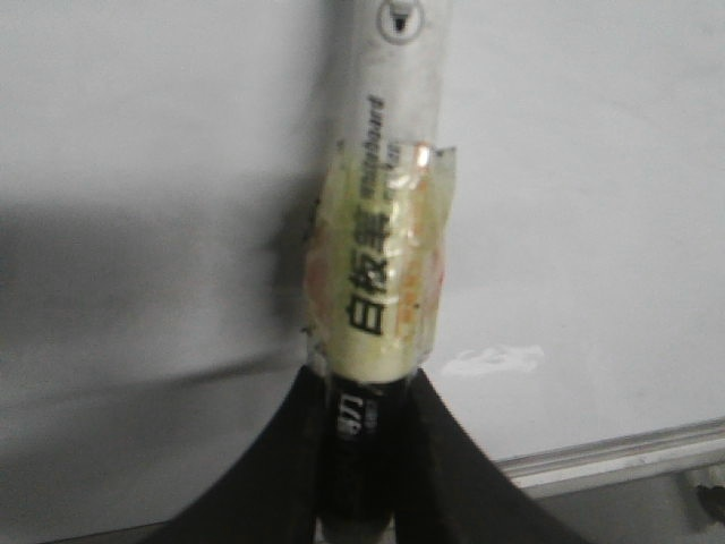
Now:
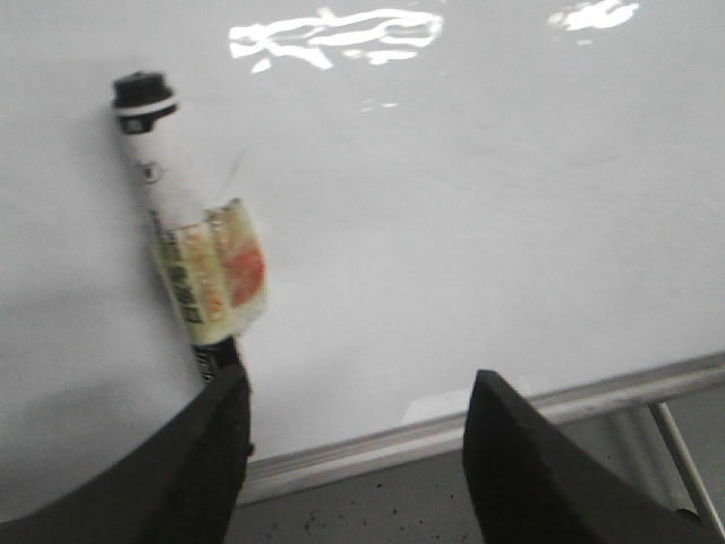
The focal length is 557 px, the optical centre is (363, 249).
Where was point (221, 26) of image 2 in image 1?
out of view
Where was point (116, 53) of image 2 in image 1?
out of view
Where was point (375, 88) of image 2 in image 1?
out of view
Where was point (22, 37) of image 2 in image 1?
out of view
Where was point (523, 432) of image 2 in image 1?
on the gripper
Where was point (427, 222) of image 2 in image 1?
[601, 184]
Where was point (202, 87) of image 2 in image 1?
out of view
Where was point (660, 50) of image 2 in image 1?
out of view
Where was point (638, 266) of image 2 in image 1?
out of view
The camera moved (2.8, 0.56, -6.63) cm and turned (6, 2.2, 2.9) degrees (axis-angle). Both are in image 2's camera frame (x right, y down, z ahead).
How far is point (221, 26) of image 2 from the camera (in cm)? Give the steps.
In image 1: out of view, so can't triangulate
Depth by eye ≈ 15.8 cm
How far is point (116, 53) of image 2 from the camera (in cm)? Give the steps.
In image 1: out of view, so can't triangulate
Depth by eye ≈ 15.4 cm
